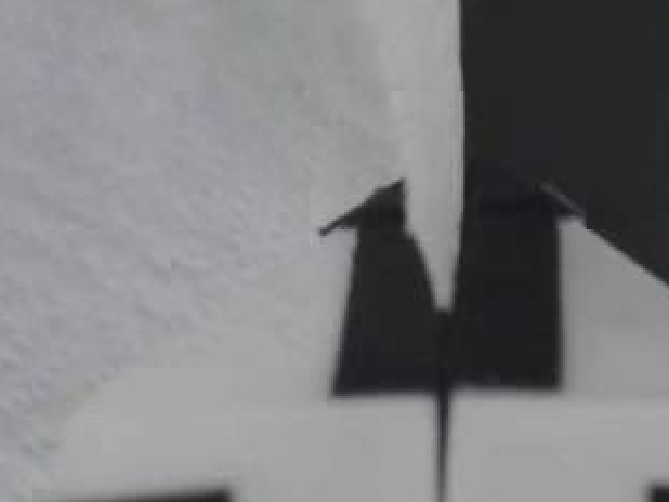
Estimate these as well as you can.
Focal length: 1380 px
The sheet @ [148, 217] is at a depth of 19.4 cm.
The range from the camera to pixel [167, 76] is 19.7 cm.
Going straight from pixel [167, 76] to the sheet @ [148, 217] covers 2.0 cm.
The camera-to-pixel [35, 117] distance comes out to 19.6 cm.
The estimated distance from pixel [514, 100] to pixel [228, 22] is 4.3 cm.
